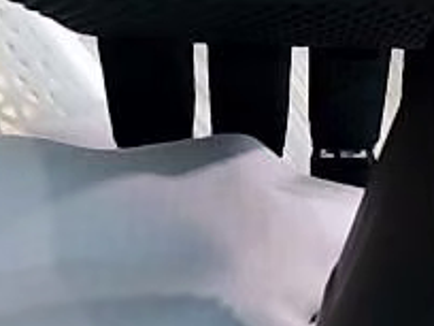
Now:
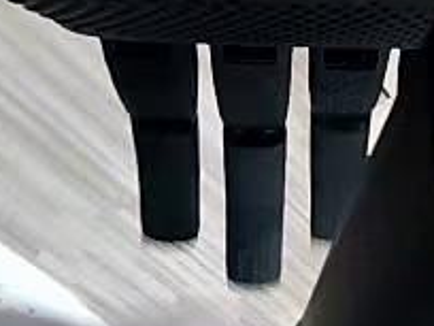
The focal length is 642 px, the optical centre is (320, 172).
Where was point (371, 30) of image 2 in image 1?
on the gripper
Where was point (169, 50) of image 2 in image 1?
on the gripper
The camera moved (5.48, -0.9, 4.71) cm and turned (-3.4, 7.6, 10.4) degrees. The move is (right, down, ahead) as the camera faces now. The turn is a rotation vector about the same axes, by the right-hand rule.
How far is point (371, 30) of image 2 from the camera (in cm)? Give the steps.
In image 1: it moves with the camera, so can't triangulate
Depth by eye ≈ 9.2 cm
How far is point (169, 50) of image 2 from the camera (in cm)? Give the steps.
In image 1: it moves with the camera, so can't triangulate
Depth by eye ≈ 13.3 cm
